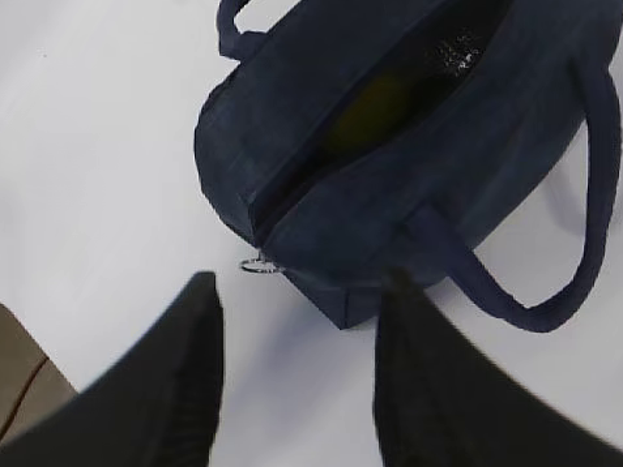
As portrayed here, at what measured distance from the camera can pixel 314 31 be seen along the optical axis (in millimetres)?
283

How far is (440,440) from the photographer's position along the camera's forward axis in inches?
2.89

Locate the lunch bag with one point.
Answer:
[402,112]

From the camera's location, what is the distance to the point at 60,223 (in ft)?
1.634

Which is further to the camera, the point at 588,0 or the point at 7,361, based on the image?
the point at 7,361

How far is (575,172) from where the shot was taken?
46.4cm

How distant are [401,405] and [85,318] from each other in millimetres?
422

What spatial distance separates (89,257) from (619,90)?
0.415m

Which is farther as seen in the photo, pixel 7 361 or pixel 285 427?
pixel 7 361

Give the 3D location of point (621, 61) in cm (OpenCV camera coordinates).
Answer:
(23.1, -12.8, 47.7)

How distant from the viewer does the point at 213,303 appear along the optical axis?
0.104 metres

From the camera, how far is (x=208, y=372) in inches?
4.04

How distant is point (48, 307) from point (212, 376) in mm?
418

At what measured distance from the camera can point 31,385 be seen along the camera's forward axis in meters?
1.231

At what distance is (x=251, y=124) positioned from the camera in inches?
11.23

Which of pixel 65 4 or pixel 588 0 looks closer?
pixel 588 0

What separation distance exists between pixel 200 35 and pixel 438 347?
18.88 inches

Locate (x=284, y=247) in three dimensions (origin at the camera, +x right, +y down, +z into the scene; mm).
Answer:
(-12, 6, 292)
